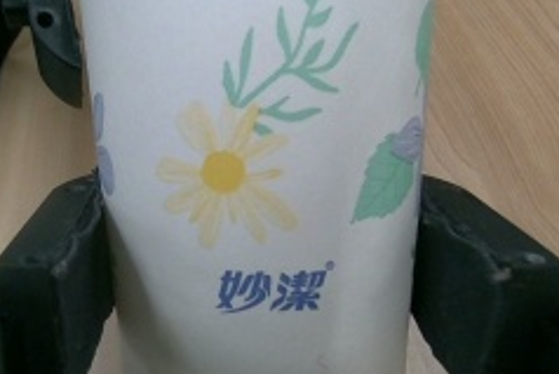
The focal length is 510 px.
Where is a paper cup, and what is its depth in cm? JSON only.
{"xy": [257, 1], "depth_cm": 6.6}
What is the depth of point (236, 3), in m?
0.066
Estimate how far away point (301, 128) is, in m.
0.070
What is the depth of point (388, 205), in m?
0.076
